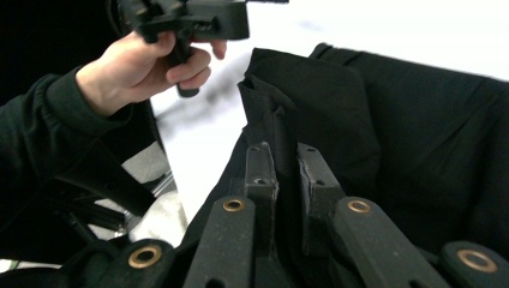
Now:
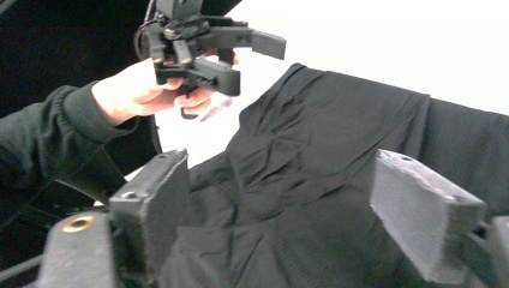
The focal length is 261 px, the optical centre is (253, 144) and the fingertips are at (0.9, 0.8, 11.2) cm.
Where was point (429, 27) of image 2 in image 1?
out of view
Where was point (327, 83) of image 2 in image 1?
[366, 64]
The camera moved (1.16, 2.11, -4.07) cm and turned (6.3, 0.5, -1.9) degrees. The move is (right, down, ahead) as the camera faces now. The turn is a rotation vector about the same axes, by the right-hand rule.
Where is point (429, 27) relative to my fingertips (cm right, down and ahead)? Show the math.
Same point in image 1: out of view, so can't triangulate
Depth by eye ≈ 21.8 cm
Right of the camera ≈ 14.8 cm
Down from the camera ≈ -10.0 cm
From the fingertips = (right, down, depth) − fingertips = (14.8, -10.0, 21.8) − (0.9, 0.8, 11.2) = (13.9, -10.8, 10.6) cm
Would closing now pinch that exact spot? no
